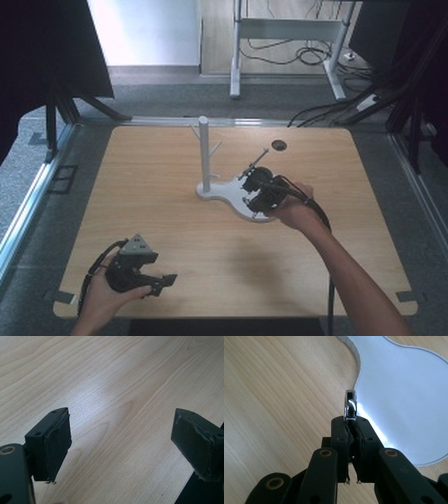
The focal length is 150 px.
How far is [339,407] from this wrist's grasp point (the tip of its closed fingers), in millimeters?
106

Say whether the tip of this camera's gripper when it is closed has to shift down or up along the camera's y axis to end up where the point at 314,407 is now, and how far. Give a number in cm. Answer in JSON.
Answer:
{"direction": "up", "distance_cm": 2.4}

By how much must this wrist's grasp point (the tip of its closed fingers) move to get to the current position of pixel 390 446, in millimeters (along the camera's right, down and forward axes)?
(64, 29, 90)

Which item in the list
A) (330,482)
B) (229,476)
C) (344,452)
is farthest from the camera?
(229,476)

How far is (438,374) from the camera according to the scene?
8.56 inches

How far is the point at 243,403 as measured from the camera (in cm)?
20.8

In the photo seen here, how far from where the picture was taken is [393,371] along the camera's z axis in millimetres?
214

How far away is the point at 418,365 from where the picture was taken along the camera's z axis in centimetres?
21.7

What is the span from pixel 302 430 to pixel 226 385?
122 mm

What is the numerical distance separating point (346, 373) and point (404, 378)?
0.270 feet

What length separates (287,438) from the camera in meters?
0.207

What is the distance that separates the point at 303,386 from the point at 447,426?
209 mm

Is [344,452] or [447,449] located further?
[447,449]

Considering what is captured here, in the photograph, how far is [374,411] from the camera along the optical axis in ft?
0.674

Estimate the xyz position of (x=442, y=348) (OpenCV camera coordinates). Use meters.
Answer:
(0.166, -0.111, 0.235)

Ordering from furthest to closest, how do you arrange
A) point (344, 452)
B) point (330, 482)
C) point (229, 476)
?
point (229, 476) → point (344, 452) → point (330, 482)

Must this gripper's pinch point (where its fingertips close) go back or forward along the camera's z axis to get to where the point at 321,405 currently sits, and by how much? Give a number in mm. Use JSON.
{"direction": "forward", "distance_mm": 102}

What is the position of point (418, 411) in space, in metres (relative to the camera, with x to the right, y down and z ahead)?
(0.114, -0.012, 0.210)

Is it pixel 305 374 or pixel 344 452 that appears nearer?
pixel 344 452

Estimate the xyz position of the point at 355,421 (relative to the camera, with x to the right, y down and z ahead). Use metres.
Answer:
(0.014, 0.001, 0.109)

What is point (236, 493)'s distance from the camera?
19.7 cm

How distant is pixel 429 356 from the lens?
21.9 centimetres

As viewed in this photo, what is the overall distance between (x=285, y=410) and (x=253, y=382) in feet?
0.198

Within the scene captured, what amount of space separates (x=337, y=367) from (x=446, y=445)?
7.35 inches

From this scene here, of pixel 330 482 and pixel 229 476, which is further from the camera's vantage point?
pixel 229 476

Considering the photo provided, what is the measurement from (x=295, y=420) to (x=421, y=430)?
0.570ft

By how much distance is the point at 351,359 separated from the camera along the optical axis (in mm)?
224
